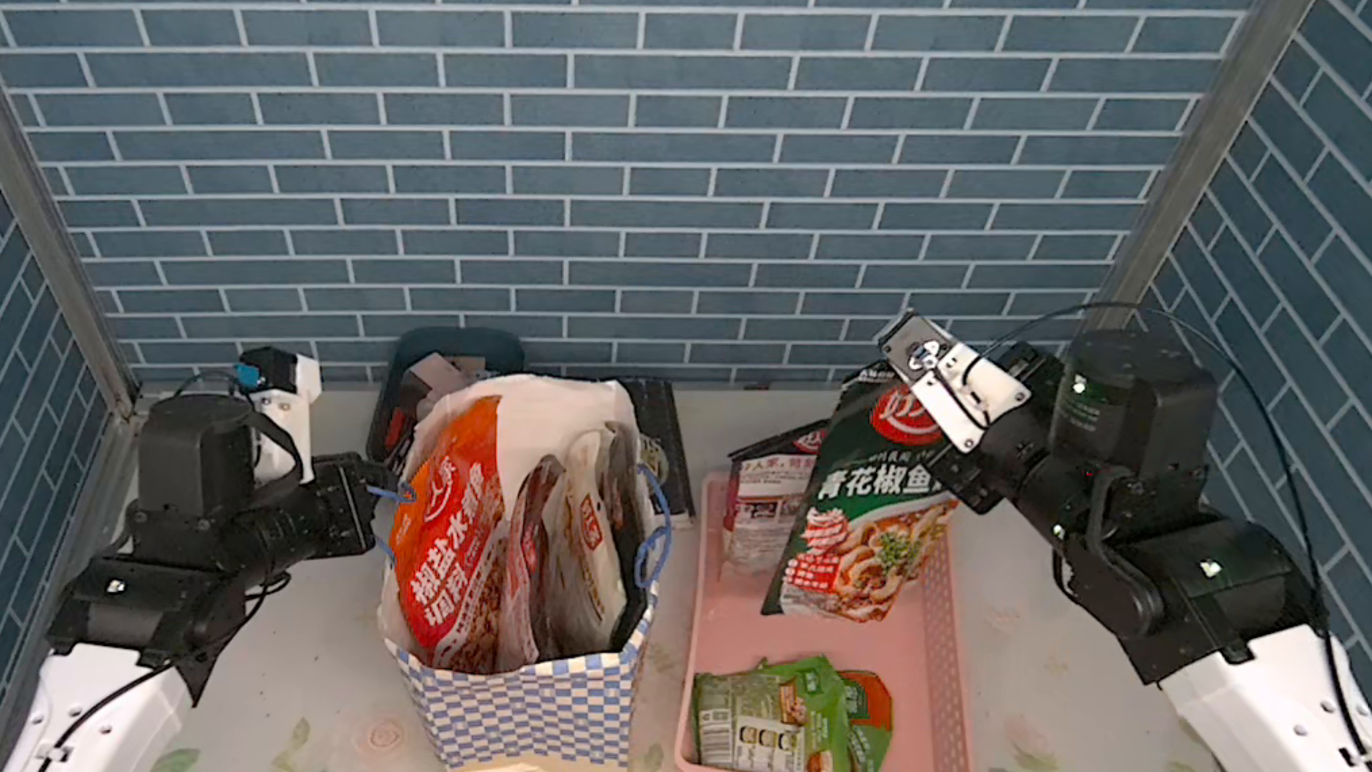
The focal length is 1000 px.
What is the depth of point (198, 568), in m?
0.552
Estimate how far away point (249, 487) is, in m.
0.592
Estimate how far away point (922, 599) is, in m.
1.024
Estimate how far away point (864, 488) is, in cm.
78.1
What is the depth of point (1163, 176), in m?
1.049
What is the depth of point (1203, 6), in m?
0.918
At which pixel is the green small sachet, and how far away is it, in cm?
(814, 719), 90.6 cm
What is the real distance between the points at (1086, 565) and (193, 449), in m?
0.475
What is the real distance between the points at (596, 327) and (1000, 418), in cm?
65.9
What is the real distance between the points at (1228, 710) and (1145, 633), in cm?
4.7
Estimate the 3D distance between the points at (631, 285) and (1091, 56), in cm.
50.6
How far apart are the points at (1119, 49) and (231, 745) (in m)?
1.070
